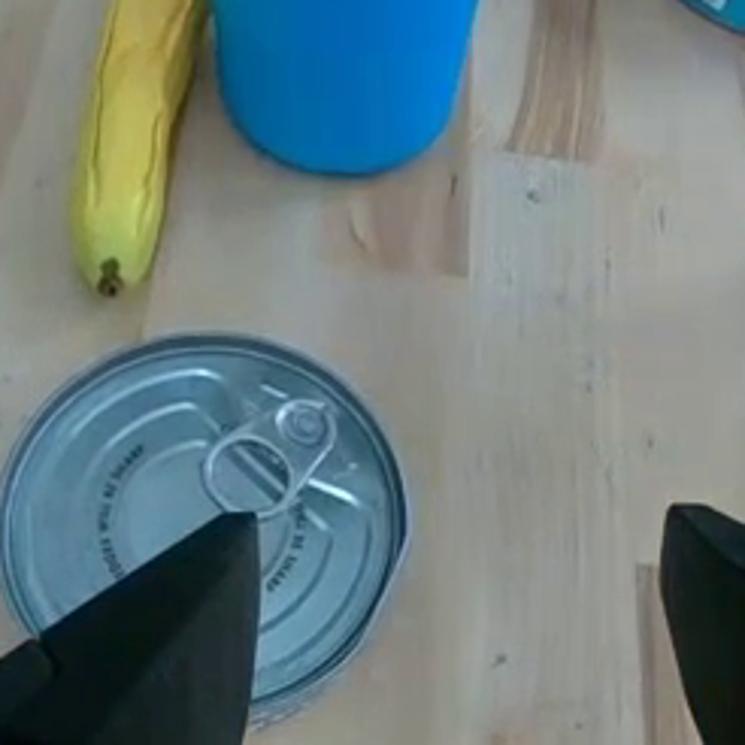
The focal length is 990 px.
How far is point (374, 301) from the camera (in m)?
0.27
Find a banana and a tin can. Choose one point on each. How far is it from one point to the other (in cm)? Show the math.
Banana: pixel (155, 22), depth: about 26.7 cm
Tin can: pixel (207, 428), depth: about 21.8 cm
Gap in the image plane: about 11.1 cm
Depth gap = 26.7 - 21.8 = 4.9 cm
Total distance = sqrt(gap in the image plane^2 + depth gap^2) = sqrt(11.1^2 + 4.9^2) = 12.1 cm
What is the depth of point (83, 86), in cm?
29.6
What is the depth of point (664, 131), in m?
0.32
